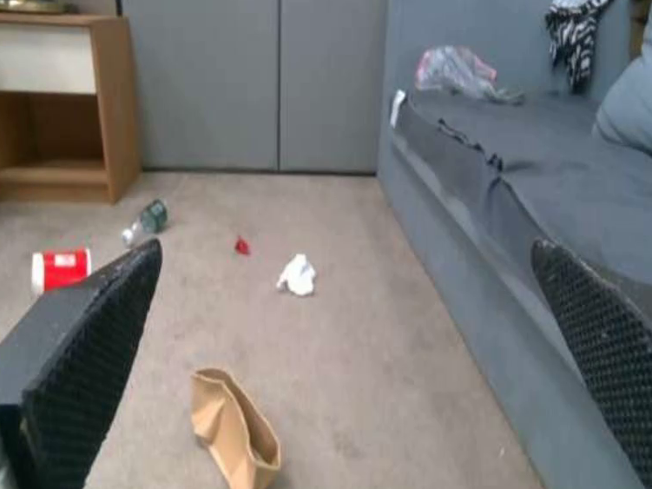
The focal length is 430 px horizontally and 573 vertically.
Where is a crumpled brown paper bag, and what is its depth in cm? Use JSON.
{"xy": [233, 435], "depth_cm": 58.1}
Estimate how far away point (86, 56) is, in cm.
118.5
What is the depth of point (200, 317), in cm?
88.4
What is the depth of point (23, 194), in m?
1.312
